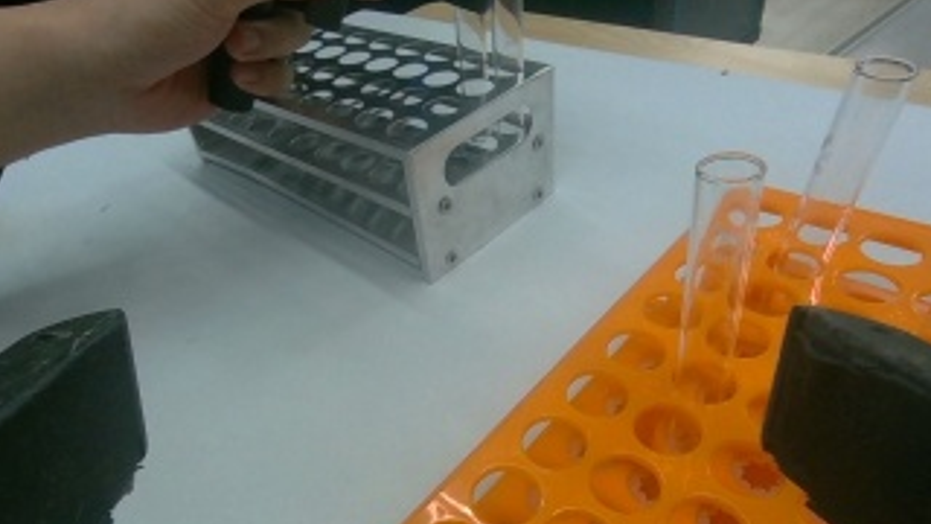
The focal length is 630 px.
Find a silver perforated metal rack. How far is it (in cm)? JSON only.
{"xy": [405, 141], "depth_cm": 27.9}
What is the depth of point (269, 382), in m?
0.287
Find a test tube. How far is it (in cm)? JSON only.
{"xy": [877, 91], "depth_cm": 17.1}
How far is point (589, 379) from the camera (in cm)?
19.9
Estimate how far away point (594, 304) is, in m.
0.290
